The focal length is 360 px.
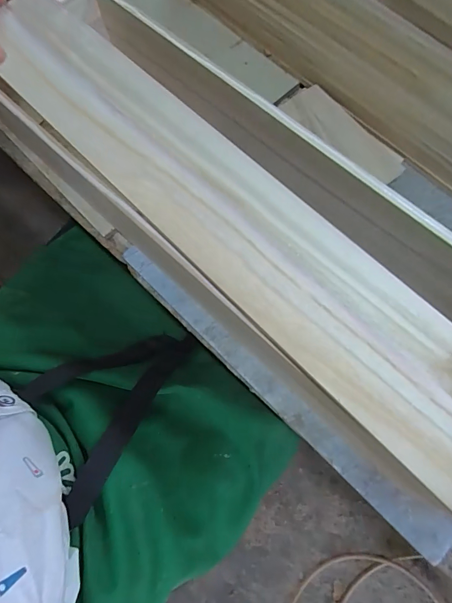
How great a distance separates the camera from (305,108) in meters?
0.424

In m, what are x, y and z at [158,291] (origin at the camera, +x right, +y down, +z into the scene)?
(-0.068, -0.009, 0.375)

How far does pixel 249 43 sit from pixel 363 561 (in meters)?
1.061

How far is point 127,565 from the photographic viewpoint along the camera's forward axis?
0.306 m

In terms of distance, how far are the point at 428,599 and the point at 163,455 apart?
0.868 meters

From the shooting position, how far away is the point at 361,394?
222 mm

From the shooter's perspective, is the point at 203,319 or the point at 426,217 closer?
the point at 426,217

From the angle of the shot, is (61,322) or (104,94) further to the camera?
(61,322)

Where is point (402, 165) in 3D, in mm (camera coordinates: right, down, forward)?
(192, -146, 387)

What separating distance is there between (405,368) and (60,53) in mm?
386

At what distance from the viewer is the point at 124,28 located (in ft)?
1.323

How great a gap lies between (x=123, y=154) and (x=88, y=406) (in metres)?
0.235

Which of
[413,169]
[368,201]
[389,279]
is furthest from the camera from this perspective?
[413,169]

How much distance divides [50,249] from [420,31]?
492mm

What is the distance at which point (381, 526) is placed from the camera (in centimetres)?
84.0

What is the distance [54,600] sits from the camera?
0.177 meters

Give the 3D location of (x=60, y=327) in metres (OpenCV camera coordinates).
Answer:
(-0.192, 0.032, 0.430)

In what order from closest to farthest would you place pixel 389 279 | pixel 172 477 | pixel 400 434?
pixel 400 434 < pixel 389 279 < pixel 172 477

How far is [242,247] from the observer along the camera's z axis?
26.0 centimetres

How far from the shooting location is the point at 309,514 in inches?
33.96

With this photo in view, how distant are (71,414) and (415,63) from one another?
45.4cm

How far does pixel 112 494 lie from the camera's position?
0.320m

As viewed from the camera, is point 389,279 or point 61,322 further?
point 61,322
